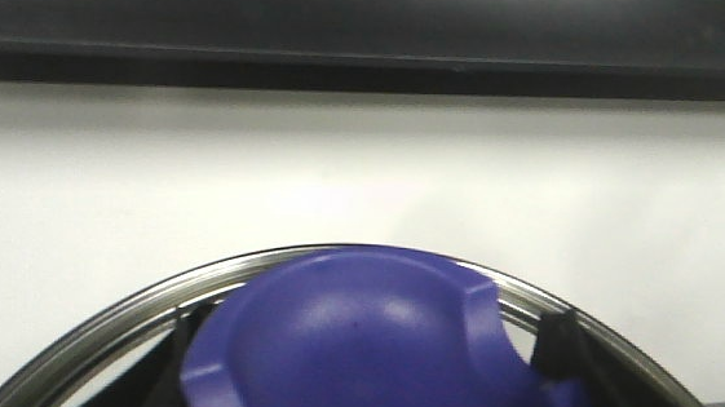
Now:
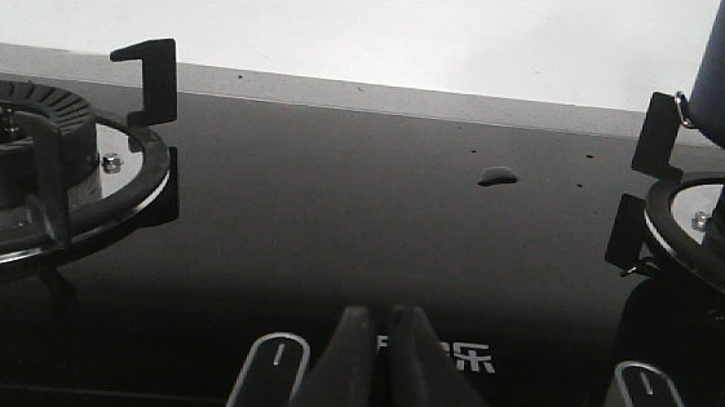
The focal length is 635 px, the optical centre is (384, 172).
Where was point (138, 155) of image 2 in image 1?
out of view
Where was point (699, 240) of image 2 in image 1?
out of view
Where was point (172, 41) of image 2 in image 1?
out of view
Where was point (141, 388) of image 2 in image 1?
out of view
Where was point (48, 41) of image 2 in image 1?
out of view
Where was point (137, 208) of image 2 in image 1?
out of view
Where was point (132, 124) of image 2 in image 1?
out of view
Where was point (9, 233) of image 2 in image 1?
out of view
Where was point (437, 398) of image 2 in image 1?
on the gripper
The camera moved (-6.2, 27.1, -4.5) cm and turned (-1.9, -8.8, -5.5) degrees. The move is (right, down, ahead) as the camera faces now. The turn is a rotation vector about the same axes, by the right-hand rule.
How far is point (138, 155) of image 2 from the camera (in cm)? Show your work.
Same point in image 1: out of view, so can't triangulate
Estimated depth ≈ 36.6 cm
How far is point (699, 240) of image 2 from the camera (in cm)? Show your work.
Same point in image 1: out of view, so can't triangulate
Estimated depth ≈ 33.4 cm
